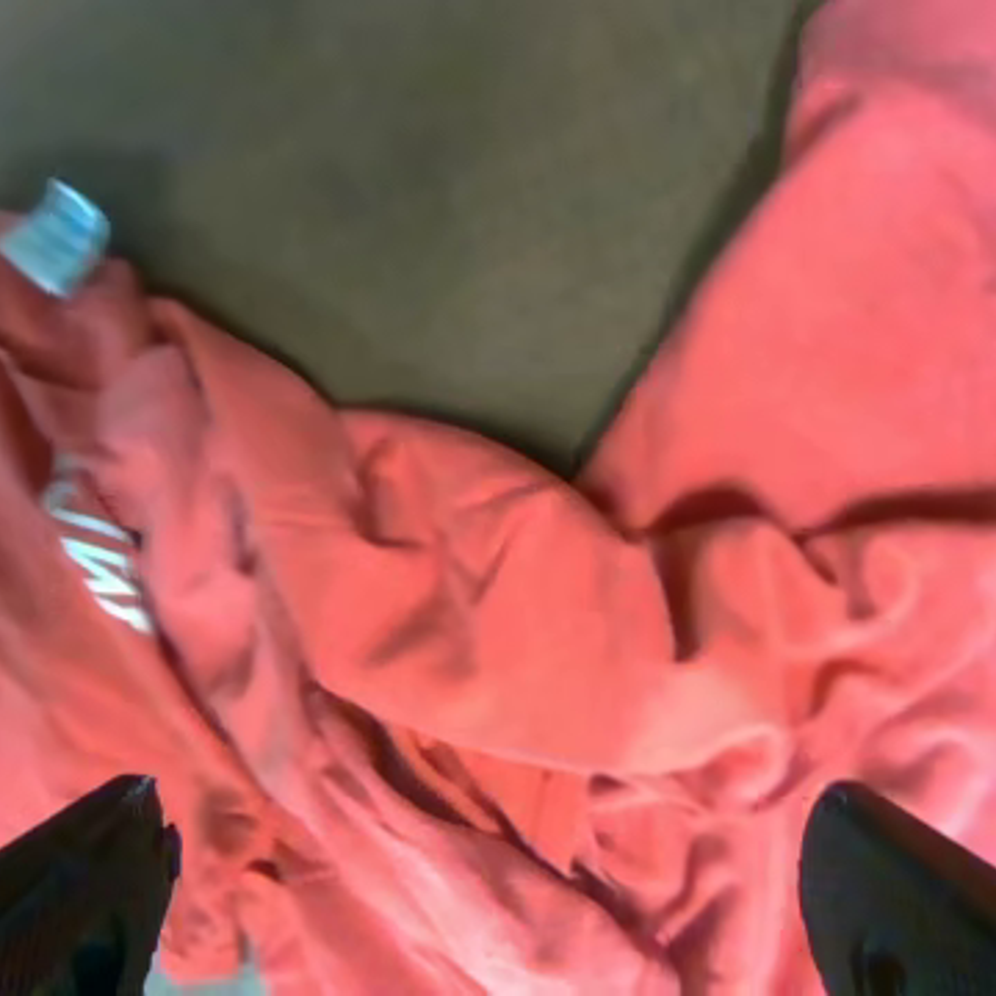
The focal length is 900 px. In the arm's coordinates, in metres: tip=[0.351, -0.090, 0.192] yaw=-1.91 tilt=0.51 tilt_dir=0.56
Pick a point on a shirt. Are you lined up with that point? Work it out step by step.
Shirt: pixel (717, 579)
Spot straight below the gripper: (737, 548)
Gap right in the image ≈ -0.005 m
Gap up in the image ≈ -0.009 m
Image right, in the arm's axes = (cos(yaw), sin(yaw)) = (cos(-1.91), sin(-1.91)) = (-0.333, -0.943)
Image up, in the arm's axes = (-sin(yaw), cos(yaw)) = (0.943, -0.333)
Move = gap right × image right + gap up × image up = -0.005 × (-0.333, -0.943) + (-0.009) × (0.943, -0.333) = (-0.007, 0.008) m
Target = tip + move = (0.351, -0.090) + (-0.007, 0.008) = (0.344, -0.082) m
Length of the move = √((-0.007)² + 0.008²) = 0.011 m
Lined up (within 0.02 m)? 0.011 < 0.02, so yes
